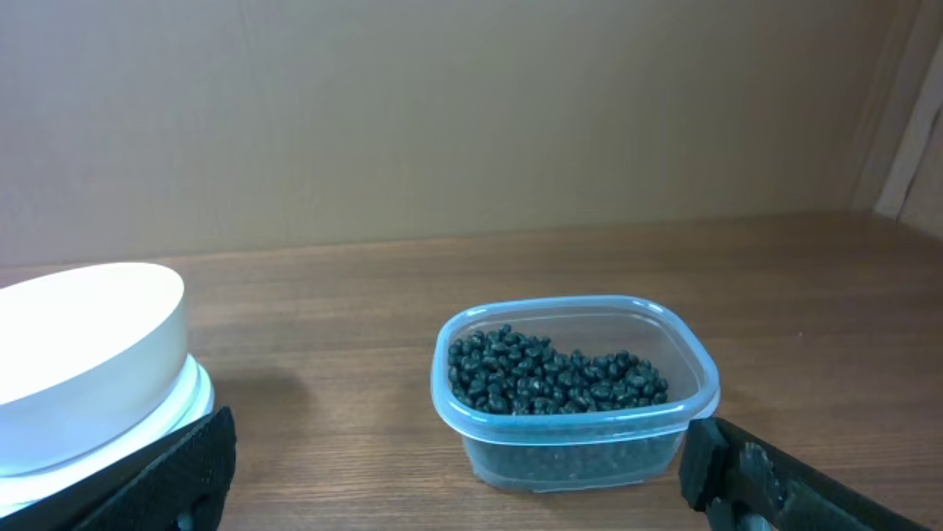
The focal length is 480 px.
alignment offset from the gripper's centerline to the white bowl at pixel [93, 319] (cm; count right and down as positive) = -29, 12
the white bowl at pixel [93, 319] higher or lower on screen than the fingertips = higher
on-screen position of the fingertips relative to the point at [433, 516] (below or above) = above
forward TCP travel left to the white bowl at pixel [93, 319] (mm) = 242
